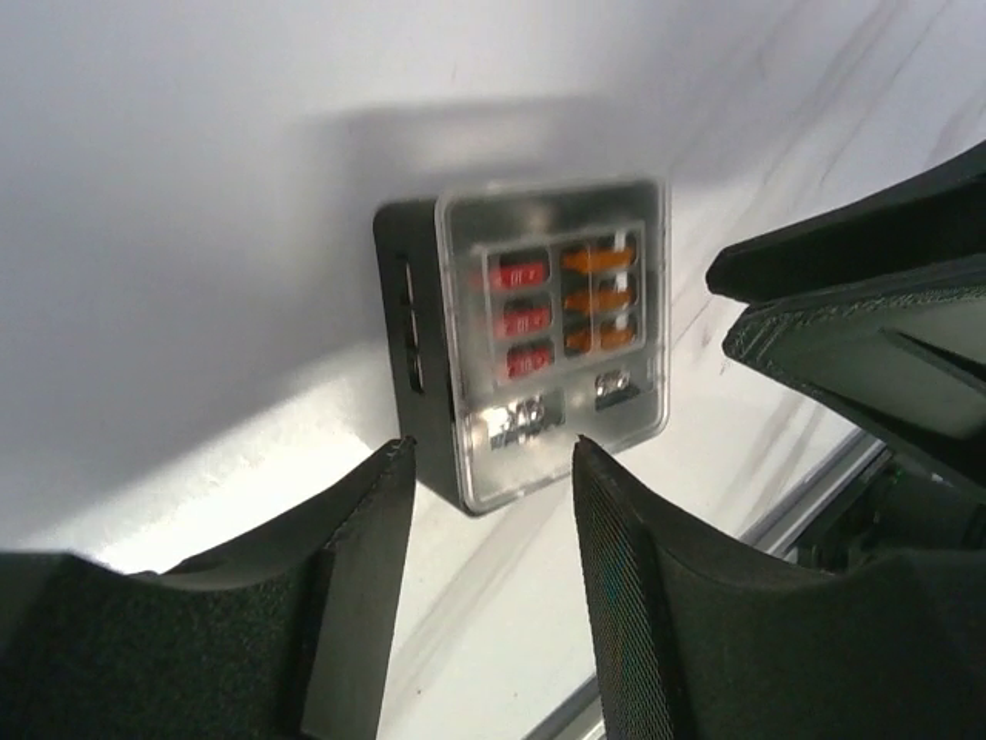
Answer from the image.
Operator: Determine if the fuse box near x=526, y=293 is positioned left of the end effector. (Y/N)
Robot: N
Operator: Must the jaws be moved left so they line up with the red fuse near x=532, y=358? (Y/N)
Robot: N
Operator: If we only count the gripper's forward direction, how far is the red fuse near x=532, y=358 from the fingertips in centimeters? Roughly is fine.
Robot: 2 cm
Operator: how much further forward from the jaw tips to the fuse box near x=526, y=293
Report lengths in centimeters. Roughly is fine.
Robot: 3 cm
